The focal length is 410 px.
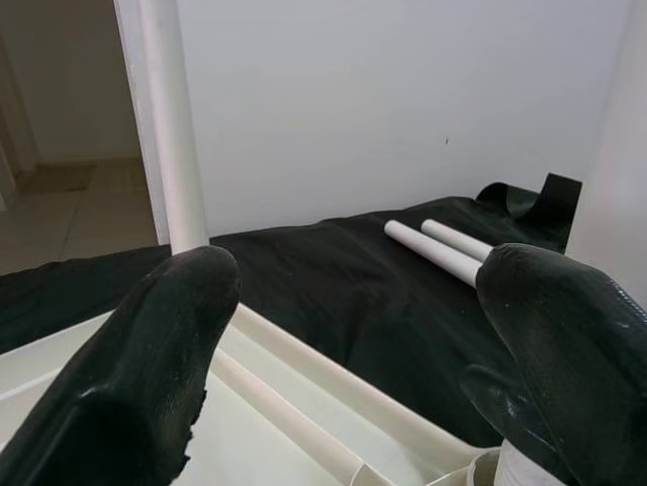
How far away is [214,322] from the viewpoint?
0.263 ft

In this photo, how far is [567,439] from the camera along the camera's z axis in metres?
0.07

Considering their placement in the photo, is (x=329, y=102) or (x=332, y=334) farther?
(x=329, y=102)

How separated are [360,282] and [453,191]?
0.32 metres

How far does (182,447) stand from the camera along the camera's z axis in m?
0.07

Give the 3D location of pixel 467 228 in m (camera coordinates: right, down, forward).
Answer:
(0.249, -0.025, 0.729)

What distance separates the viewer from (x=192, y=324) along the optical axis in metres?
0.07

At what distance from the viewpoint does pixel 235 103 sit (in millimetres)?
570

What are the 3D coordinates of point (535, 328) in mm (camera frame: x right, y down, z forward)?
(39, 16, 77)

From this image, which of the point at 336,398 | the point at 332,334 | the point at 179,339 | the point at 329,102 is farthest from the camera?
the point at 329,102

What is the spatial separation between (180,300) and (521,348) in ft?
0.22

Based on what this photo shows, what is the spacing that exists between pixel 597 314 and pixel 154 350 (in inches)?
2.75

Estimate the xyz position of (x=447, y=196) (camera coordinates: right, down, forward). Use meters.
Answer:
(0.227, -0.086, 0.778)

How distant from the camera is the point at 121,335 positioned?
2.44 inches

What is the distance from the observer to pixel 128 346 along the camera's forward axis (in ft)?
0.20

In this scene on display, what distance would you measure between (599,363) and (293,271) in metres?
0.52

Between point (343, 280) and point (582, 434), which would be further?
point (343, 280)

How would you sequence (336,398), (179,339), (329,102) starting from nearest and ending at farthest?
(179,339) < (336,398) < (329,102)

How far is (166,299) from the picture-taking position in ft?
0.23

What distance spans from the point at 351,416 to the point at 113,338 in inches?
11.15

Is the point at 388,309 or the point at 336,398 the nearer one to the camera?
the point at 336,398

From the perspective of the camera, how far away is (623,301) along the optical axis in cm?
6.6
